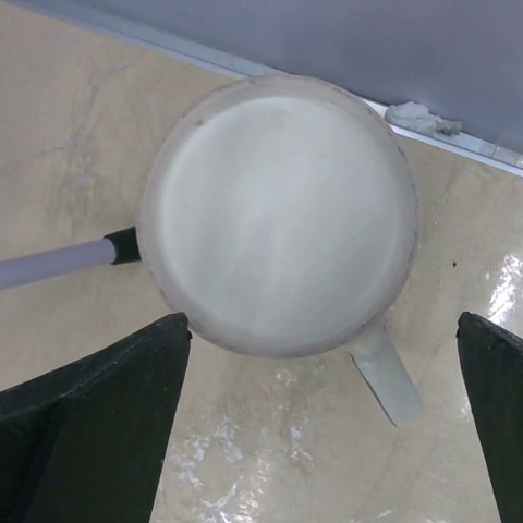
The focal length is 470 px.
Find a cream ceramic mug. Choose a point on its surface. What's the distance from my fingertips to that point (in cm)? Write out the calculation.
Where the fingertips would meet: pixel (319, 352), depth ≈ 14.8 cm
Cream ceramic mug: pixel (280, 217), depth ≈ 16.2 cm
Ahead = object depth − fingertip depth = 16.2 − 14.8 = 1.4 cm
Right of the fingertips ≈ -1.4 cm
Down from the fingertips ≈ -4.3 cm
Total distance = √(ahead² + right² + down²) = √(1.4² + (-1.4)² + (-4.3)²) = 4.7 cm
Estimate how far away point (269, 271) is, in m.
0.16
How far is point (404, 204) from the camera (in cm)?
16.1
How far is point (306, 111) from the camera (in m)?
0.16
